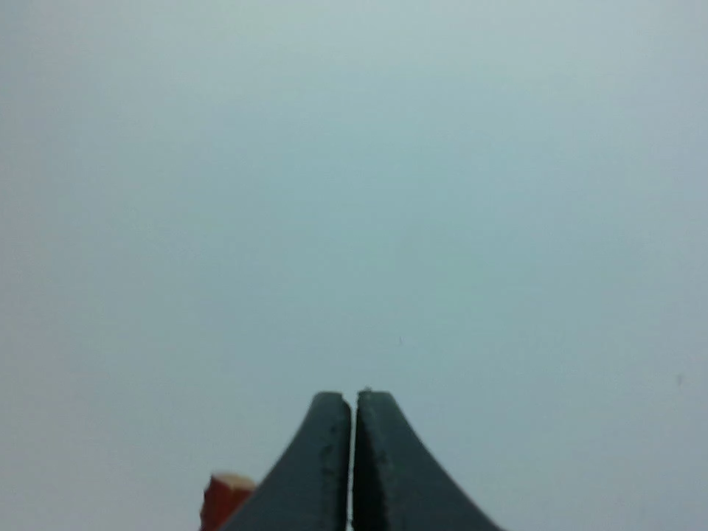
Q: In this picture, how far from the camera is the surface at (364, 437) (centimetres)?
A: 9.8 centimeters
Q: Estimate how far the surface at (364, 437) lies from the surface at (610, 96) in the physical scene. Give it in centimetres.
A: 31.0 centimeters
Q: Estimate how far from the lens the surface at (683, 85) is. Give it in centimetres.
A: 35.6 centimeters
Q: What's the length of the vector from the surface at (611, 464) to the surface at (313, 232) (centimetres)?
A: 19.5 centimeters
